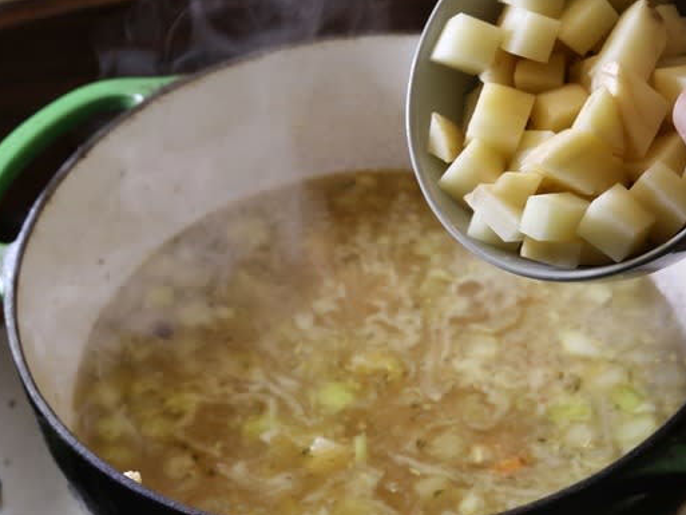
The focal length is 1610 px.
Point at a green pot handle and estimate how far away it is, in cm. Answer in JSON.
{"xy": [23, 154], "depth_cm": 62.0}
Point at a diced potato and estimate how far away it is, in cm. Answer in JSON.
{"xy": [634, 107], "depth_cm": 50.6}
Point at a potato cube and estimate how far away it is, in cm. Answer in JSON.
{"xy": [577, 163], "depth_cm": 50.6}
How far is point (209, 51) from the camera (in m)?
0.768
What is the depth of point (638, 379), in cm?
62.8
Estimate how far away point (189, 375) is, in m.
0.653
